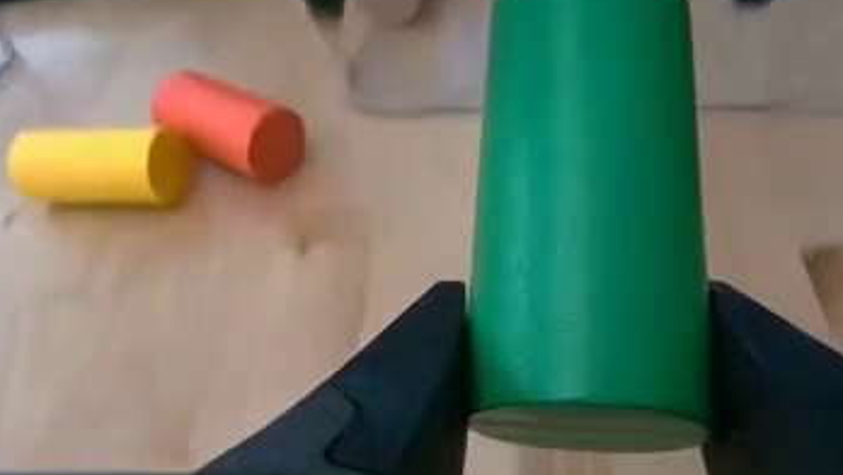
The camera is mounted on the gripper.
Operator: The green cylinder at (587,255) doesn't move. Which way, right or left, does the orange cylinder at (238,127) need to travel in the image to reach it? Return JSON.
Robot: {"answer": "right"}
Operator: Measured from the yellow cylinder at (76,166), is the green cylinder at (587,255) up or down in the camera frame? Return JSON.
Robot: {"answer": "down"}
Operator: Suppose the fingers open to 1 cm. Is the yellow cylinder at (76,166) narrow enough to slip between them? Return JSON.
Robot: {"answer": false}
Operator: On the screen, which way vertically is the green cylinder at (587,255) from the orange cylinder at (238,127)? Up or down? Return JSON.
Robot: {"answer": "down"}
